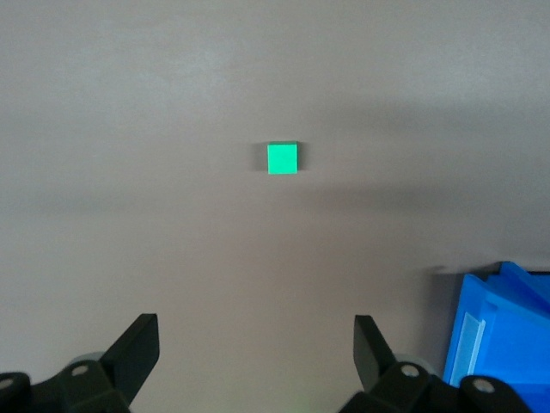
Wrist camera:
please estimate depth for the green cube near (281, 152)
Its depth is about 40.0 cm.
How much do the fingers need to go left or right to get in line with the green cube near (281, 152)?
Something like 1.5 cm right.
